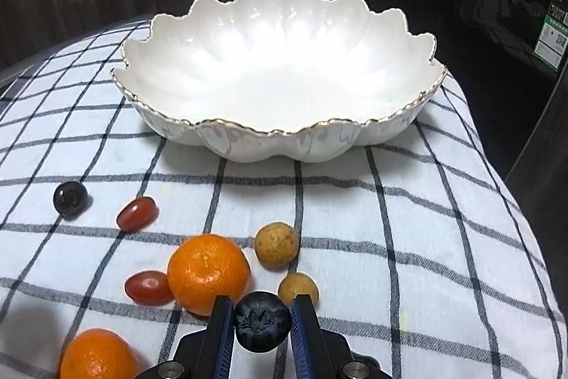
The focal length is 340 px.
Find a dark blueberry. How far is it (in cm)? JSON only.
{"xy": [263, 321], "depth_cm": 11.1}
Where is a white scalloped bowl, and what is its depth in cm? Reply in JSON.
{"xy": [285, 141], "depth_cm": 20.2}
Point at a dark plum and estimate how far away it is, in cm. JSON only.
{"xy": [71, 198], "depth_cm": 23.2}
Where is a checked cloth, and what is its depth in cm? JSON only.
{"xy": [424, 253], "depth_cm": 20.4}
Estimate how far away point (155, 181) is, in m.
0.260
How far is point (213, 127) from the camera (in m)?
0.193
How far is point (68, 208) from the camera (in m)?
0.233
